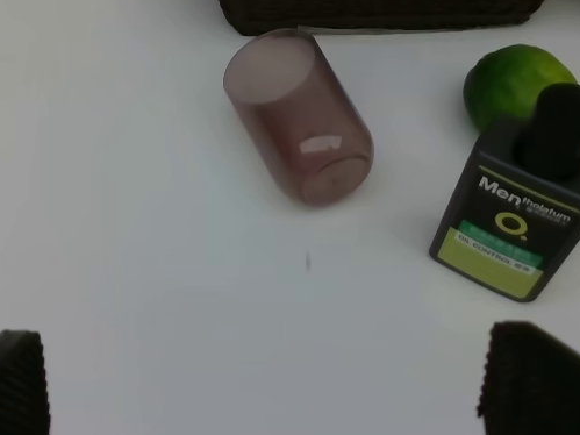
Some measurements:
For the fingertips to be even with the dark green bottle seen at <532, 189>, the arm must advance 0.20 m.
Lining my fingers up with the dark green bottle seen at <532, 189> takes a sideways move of 0.13 m to the right.
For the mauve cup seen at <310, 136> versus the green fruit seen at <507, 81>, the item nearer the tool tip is the mauve cup.
